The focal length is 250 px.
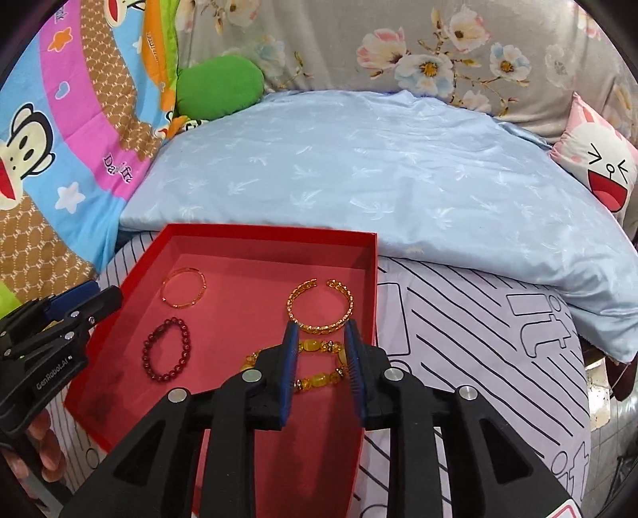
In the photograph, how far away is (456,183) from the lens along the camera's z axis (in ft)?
1.02

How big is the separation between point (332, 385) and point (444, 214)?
21.8cm

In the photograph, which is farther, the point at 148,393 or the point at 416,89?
the point at 416,89

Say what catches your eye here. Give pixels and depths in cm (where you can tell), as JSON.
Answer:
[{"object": "patterned gold cuff", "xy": [293, 308], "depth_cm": 22.2}, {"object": "dark red bead bracelet", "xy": [148, 359]}, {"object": "shallow red box", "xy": [270, 230], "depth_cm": 23.2}, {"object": "yellow bead bracelet", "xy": [314, 345]}, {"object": "thin gold bangle", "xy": [179, 303]}]

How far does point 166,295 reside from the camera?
237mm

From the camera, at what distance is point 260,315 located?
0.717 ft

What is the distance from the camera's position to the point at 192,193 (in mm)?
313

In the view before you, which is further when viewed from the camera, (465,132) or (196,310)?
(465,132)

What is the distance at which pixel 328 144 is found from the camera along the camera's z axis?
15.76 inches

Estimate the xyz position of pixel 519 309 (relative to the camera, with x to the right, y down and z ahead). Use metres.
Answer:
(0.214, 0.044, 0.199)

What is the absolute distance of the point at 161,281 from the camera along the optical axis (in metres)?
0.25

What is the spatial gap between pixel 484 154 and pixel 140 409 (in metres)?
0.69

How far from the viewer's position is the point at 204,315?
22.0 cm

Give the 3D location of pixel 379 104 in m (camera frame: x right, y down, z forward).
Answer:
(0.186, -0.510, 0.634)

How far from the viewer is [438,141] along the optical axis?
1.431 ft

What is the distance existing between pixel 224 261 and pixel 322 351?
0.15 m

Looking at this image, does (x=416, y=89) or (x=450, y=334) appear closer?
(x=450, y=334)

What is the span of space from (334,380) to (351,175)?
261mm
